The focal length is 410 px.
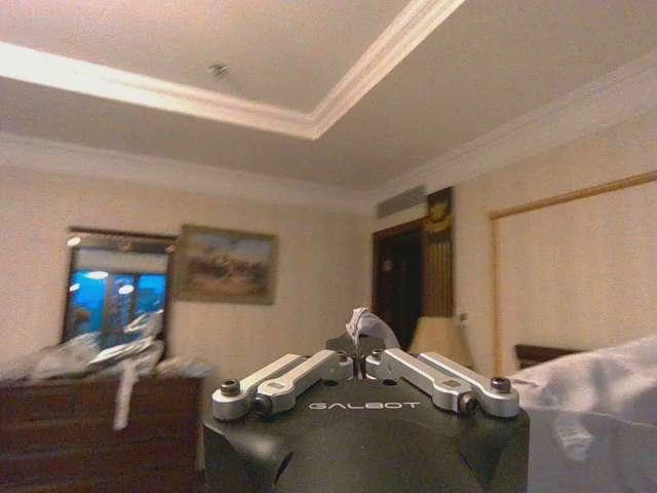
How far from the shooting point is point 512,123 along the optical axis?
2.49 m

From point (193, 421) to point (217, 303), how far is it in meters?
0.98

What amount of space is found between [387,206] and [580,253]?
1.98 meters

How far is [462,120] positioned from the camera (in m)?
2.50

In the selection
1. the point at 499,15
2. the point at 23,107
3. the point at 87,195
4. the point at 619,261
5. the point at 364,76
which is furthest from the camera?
the point at 87,195

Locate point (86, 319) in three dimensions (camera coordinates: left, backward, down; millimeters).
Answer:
(1786, -2946, 506)

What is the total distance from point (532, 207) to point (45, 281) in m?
3.33

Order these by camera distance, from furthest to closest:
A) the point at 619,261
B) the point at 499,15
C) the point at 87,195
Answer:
the point at 87,195 → the point at 619,261 → the point at 499,15

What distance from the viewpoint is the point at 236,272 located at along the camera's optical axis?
3.49 metres

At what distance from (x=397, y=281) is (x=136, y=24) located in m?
2.85

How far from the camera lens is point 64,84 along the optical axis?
218.3cm

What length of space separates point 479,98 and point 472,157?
2.160ft

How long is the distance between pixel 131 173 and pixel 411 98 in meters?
2.28

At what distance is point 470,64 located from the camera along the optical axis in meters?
1.92

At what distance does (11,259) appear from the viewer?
9.340 feet

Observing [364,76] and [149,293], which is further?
[149,293]

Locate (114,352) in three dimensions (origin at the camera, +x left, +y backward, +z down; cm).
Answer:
(145.2, -270.4, 68.6)

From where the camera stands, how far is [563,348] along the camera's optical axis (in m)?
2.09

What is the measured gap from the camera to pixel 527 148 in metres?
2.42

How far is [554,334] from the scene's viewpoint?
2144 mm

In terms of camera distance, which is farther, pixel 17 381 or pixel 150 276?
pixel 150 276

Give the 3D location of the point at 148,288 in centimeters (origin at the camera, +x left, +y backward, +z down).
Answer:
(142.1, -315.1, 29.0)

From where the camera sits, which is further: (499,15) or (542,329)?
(542,329)
